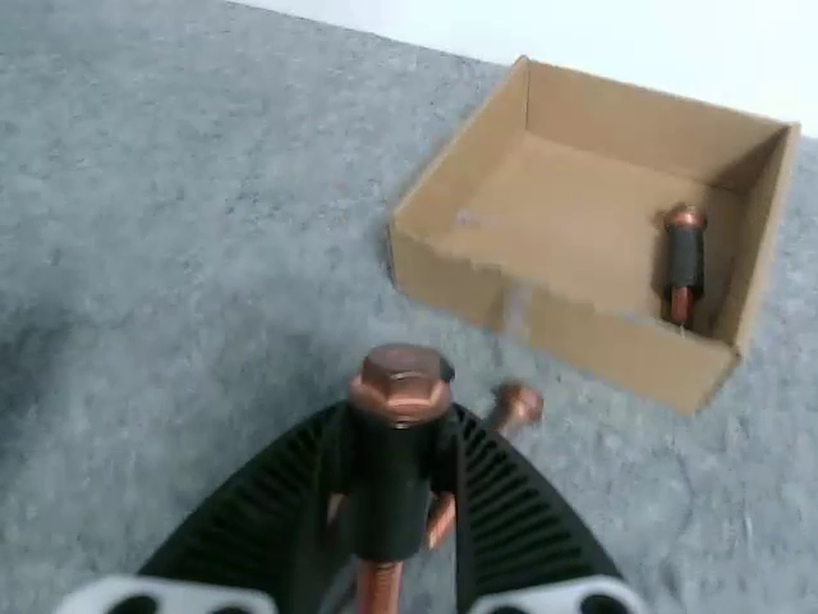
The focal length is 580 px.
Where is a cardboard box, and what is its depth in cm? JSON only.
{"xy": [563, 321], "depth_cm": 24.2}
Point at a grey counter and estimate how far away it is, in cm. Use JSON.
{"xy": [193, 192], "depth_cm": 35.0}
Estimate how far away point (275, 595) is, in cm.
7.8
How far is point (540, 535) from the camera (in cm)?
8.8
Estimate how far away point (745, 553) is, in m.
0.215
